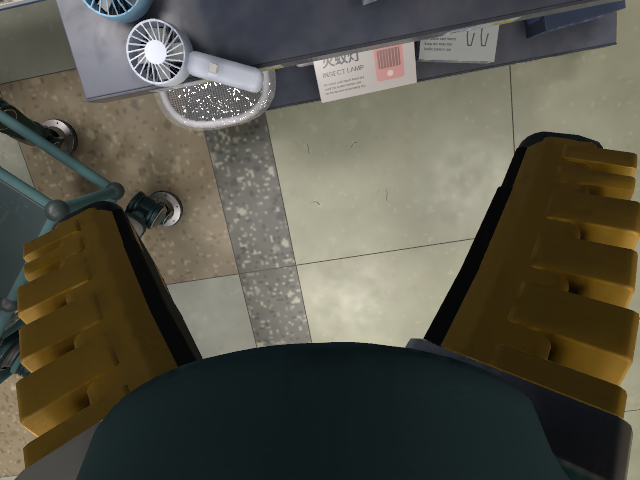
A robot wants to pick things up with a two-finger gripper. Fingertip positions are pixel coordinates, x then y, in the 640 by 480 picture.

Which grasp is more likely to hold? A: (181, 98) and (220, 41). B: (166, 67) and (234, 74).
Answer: A

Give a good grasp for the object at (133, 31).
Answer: [[182, 18], [187, 92]]

